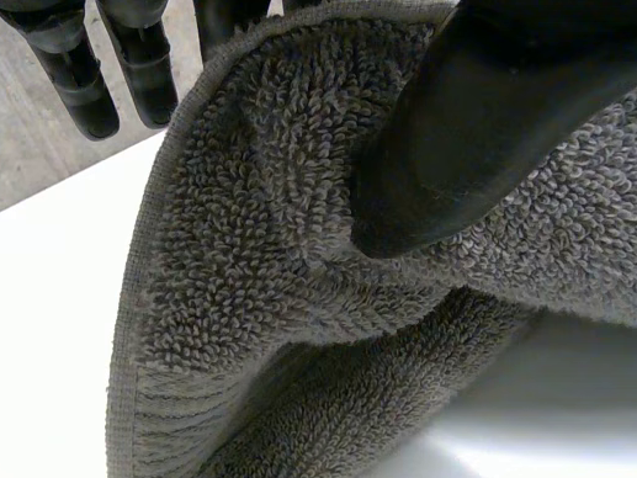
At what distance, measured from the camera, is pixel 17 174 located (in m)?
0.621

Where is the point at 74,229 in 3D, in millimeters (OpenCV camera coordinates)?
(-264, -10, 515)

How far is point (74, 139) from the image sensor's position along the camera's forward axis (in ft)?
2.167

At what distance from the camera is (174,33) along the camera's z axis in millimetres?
729

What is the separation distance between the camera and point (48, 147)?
2.104ft

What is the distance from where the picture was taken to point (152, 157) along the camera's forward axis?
2.167ft

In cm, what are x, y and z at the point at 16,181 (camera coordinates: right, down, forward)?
(-39.6, -7.5, 62.1)

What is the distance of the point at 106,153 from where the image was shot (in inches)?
27.30

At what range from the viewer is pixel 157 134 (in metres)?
0.735

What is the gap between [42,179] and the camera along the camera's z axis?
25.24 inches

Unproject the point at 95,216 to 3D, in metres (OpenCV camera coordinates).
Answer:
(-0.250, -0.025, 0.535)

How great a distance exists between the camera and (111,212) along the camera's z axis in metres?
0.538
